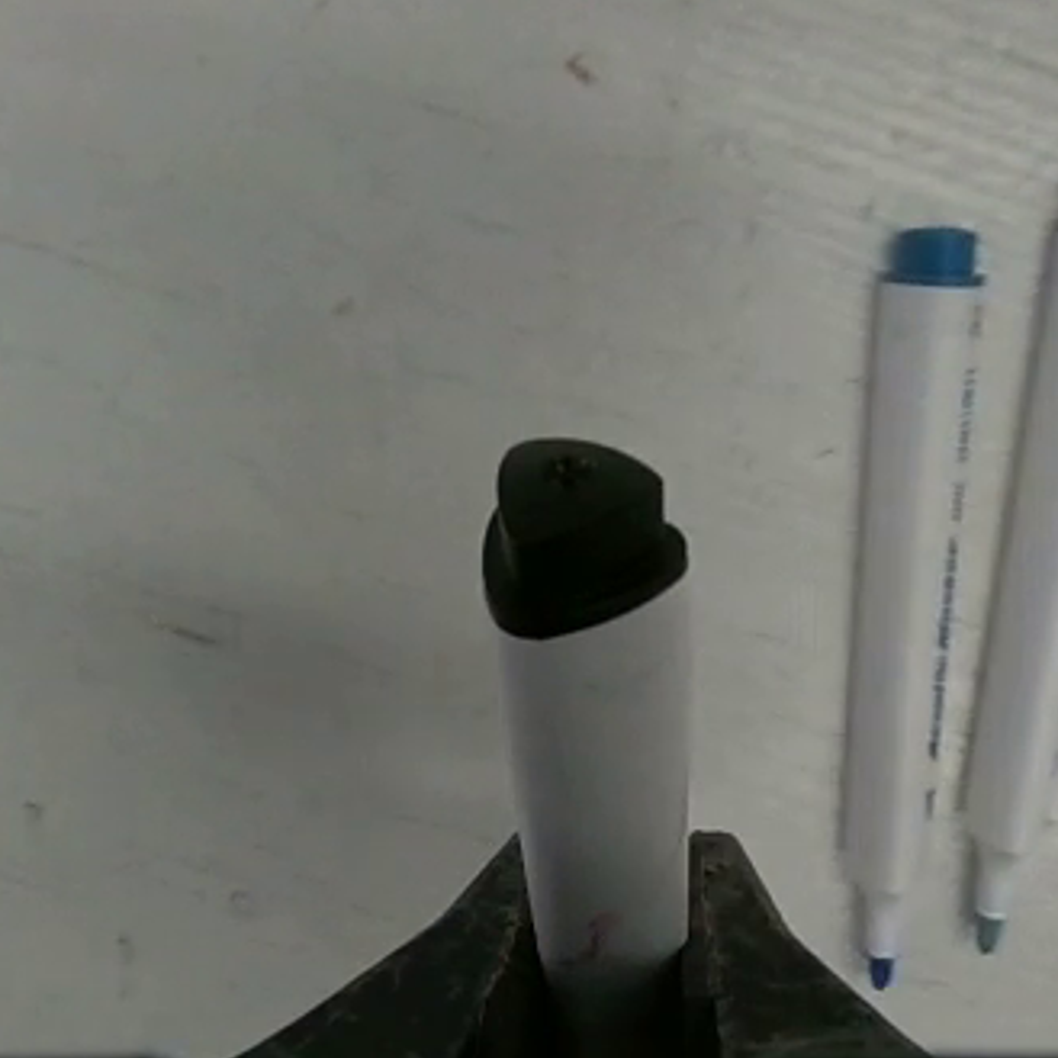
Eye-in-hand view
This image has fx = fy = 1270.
Could you estimate how far the black cap located at (580, 545) is from the camera? Tell me briefly. 0.085 meters, roughly.
Any idea how wide the black cap located at (580, 545) is? Tell me briefly. Approximately 0.013 meters.
Depth to the blue cap located at (930, 255), please. Tell me briefly. Estimated at 0.158 meters.
